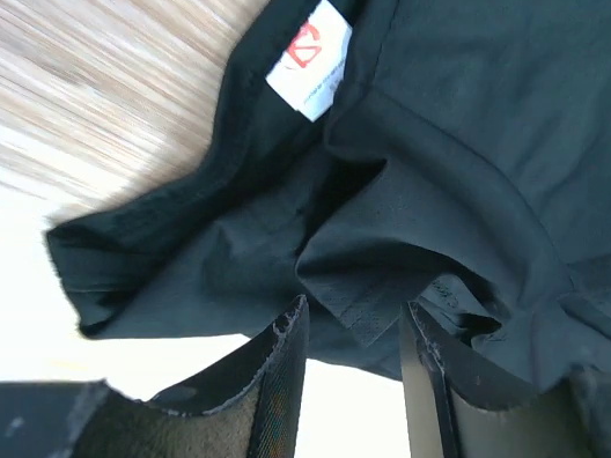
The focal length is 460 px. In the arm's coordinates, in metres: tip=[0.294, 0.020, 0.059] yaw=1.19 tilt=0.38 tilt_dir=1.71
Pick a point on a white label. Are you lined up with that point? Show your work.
White label: at (304, 78)
Where the gripper would land: (329, 245)
Gap right in the picture ≈ -0.001 m
Gap up in the picture ≈ 0.059 m
Picture right, in the arm's axes = (cos(yaw), sin(yaw)) = (cos(1.19), sin(1.19)) = (0.372, 0.928)
Picture up, in the arm's axes = (-sin(yaw), cos(yaw)) = (-0.928, 0.372)
Move = gap right * picture right + gap up * picture up = -0.001 * (0.372, 0.928) + 0.059 * (-0.928, 0.372) = (-0.055, 0.021) m
Goal = tip + move = (0.294, 0.020) + (-0.055, 0.021) = (0.239, 0.041) m
Length of the move = sqrt((-0.055)^2 + 0.021^2) = 0.059 m
Lined up (within 0.02 m)? 0.059 >= 0.02, so no
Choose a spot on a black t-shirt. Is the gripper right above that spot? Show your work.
Black t-shirt: at (516, 165)
Where the gripper would land: (329, 245)
Gap right in the picture ≈ 0.089 m
Gap up in the picture ≈ 0.013 m
Picture right, in the arm's axes = (cos(yaw), sin(yaw)) = (cos(1.19), sin(1.19)) = (0.372, 0.928)
Picture up, in the arm's axes = (-sin(yaw), cos(yaw)) = (-0.928, 0.372)
Move = gap right * picture right + gap up * picture up = 0.089 * (0.372, 0.928) + 0.013 * (-0.928, 0.372) = (0.021, 0.087) m
Goal = tip + move = (0.294, 0.020) + (0.021, 0.087) = (0.315, 0.107) m
Length of the move = sqrt(0.021^2 + 0.087^2) = 0.089 m
Lined up (within 0.02 m)? 0.089 >= 0.02, so no
